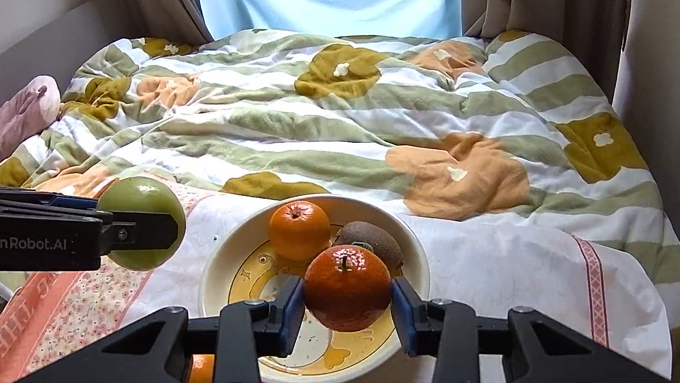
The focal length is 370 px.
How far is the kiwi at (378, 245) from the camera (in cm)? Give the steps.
Actual size ≈ 5.7 cm
Edges: (342, 229), (402, 257)
Size in the image = √((402 − 342)² + (257 − 229)²) = 66 px
Distance from the camera = focal length × actual size / size in the image = 370 × 5.7 / 66 = 32.0 cm
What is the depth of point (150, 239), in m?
0.151
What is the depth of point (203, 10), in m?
1.514
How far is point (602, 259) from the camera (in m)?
0.300
